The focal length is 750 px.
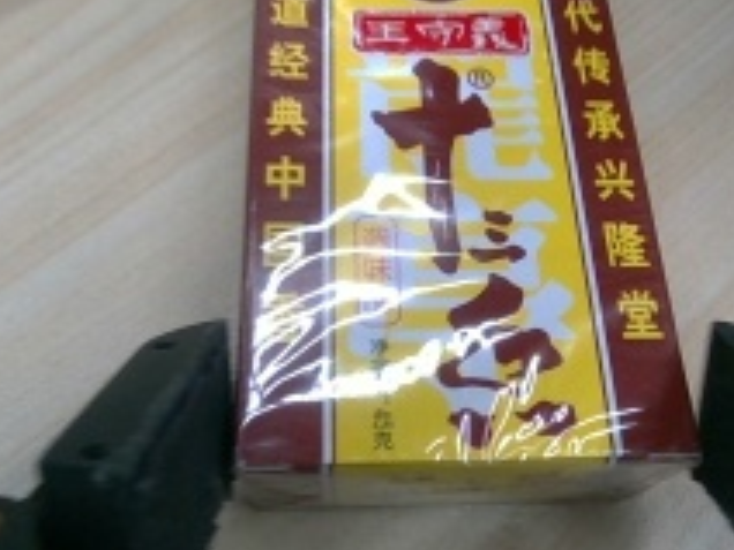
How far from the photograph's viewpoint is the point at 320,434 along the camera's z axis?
0.079 m

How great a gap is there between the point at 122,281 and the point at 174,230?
13mm

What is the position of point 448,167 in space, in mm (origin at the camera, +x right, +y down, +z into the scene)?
(10, -13, 95)

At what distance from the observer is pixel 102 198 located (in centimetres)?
13.3

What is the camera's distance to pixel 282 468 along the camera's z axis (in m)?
0.078

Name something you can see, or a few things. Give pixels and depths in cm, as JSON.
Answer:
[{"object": "box", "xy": [455, 205], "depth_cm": 9.2}]

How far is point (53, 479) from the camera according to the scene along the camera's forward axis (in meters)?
0.062

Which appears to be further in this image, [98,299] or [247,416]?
[98,299]

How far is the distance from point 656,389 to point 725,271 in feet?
0.194

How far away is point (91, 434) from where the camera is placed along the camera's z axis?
6.7cm

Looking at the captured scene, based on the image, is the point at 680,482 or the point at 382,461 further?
the point at 680,482

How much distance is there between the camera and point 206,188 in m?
0.135

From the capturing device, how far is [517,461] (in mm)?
79

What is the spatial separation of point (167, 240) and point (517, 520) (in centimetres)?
7.4

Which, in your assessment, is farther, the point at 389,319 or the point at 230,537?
the point at 230,537

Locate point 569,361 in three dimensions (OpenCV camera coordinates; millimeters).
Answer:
(23, 10, 83)

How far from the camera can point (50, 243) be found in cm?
12.9

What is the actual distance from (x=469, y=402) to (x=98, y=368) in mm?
66
